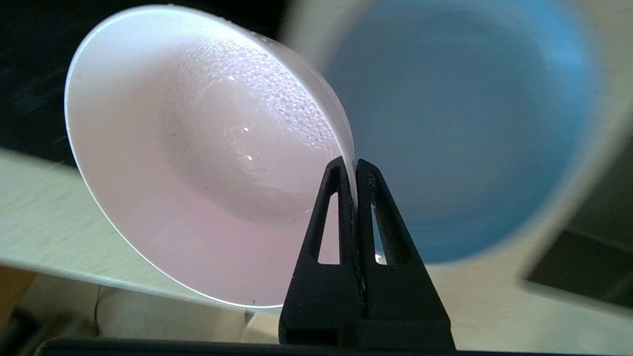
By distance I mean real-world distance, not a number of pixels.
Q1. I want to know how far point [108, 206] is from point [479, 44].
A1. 10.0 inches

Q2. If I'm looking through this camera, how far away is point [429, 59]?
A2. 8.7 inches

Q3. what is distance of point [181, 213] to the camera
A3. 7.4 inches

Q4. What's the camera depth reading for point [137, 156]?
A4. 6.7 inches

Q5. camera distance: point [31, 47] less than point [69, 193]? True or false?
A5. true

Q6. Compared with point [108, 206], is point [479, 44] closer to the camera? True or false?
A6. false

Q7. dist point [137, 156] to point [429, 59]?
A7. 7.7 inches

